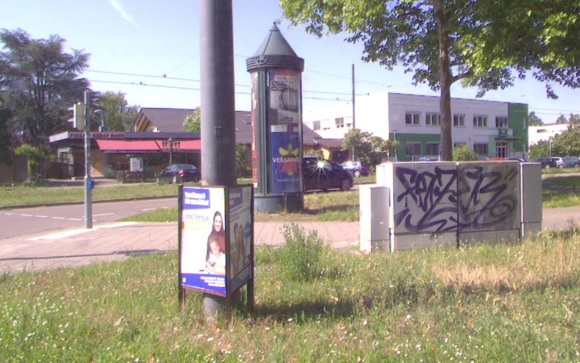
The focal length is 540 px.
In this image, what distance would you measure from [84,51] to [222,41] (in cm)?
7513

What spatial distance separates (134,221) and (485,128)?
224 ft

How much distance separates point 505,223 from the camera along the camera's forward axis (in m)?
8.72

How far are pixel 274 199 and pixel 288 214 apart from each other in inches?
23.2

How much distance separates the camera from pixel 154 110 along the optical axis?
61.3m

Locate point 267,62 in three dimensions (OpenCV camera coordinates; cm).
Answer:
(-60, -326, 1531)

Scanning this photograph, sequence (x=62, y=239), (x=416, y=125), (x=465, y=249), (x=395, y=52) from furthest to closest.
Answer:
(x=416, y=125)
(x=395, y=52)
(x=62, y=239)
(x=465, y=249)

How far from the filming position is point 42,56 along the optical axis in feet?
228

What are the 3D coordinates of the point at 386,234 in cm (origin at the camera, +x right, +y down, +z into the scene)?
(156, 82, 847)

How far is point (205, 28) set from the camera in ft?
15.5

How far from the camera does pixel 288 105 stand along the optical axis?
15543mm

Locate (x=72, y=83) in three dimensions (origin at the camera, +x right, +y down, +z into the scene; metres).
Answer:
(-26.87, -11.85, 70.28)

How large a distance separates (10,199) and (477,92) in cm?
2233

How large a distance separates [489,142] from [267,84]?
66754mm

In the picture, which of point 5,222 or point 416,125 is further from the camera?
point 416,125

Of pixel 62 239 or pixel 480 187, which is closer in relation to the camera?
pixel 480 187

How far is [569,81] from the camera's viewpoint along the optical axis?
19573mm

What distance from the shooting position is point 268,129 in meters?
15.6

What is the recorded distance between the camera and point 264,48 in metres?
15.5

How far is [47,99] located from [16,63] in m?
8.21

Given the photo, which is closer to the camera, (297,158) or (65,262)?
(65,262)

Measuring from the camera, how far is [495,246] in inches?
343

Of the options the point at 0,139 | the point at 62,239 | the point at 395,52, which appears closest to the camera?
the point at 62,239
